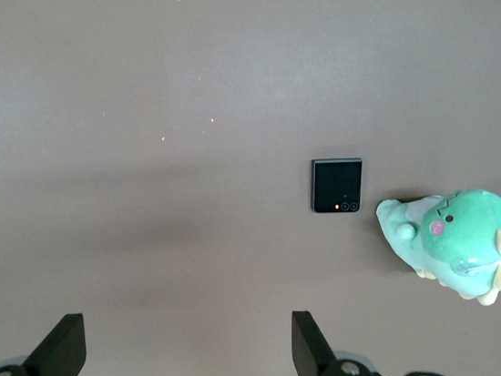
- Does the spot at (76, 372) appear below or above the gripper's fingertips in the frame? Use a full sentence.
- In the frame, the spot at (76, 372) is below the gripper's fingertips.
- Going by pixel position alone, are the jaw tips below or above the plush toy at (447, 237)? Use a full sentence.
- In the shot, the jaw tips are below the plush toy at (447, 237).
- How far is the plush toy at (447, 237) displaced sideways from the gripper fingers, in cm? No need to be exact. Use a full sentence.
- To line the gripper up with the plush toy at (447, 237), it needs to move 28 cm to the right.
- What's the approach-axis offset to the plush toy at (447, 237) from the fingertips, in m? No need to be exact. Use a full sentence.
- For the fingertips to be even with the plush toy at (447, 237), the arm must advance 0.24 m.
